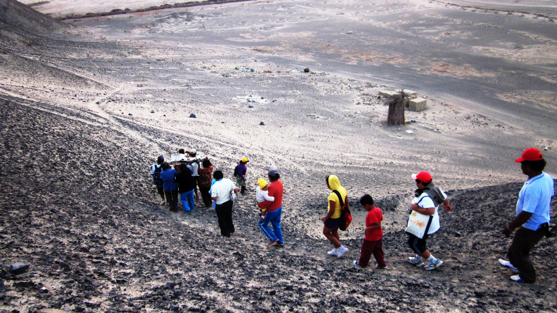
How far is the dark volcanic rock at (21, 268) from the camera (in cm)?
423.4
